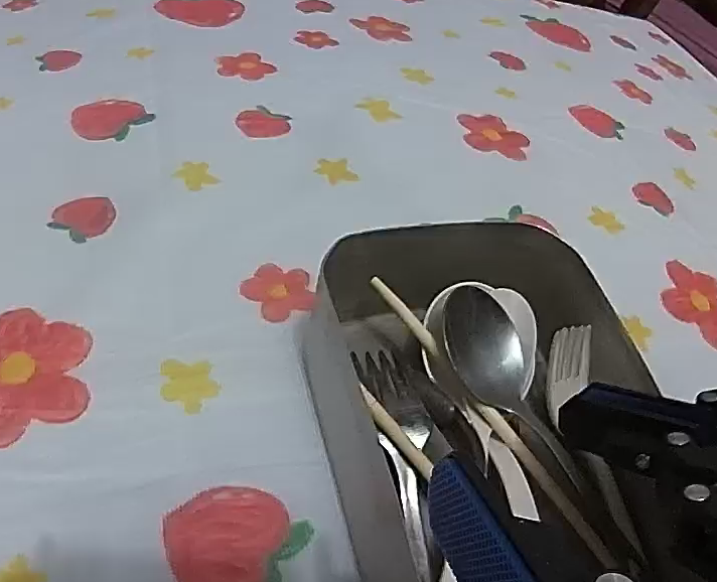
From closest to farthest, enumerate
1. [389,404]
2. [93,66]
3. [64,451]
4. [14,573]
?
[14,573]
[64,451]
[389,404]
[93,66]

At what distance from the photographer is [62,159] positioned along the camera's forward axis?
0.326 metres

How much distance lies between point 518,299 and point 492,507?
17.6 cm

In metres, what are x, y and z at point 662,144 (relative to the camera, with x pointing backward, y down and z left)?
(-0.490, -0.124, -0.274)

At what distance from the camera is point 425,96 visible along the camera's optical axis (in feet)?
1.462

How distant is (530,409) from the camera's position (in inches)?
9.97

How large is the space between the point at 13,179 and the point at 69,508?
0.666ft

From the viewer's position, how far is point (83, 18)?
45.8 cm

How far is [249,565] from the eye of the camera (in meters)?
0.200

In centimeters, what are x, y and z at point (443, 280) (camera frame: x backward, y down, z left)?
(-27.6, -0.5, -3.8)

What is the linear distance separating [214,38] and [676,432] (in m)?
0.431

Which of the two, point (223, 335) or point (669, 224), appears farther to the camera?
point (669, 224)

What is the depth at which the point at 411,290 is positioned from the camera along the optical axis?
0.273 meters

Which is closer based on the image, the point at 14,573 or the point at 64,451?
the point at 14,573

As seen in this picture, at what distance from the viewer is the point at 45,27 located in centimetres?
44.0

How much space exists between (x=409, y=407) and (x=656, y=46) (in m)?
0.681

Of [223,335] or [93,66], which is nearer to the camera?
[223,335]

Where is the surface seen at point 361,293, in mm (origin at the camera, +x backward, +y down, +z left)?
(-264, 1, -1)

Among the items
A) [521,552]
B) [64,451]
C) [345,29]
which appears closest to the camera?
[521,552]

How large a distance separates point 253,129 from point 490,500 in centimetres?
31.6

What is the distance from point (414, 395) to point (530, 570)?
0.160m

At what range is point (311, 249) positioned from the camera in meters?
0.312

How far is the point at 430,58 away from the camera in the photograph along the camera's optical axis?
0.496m
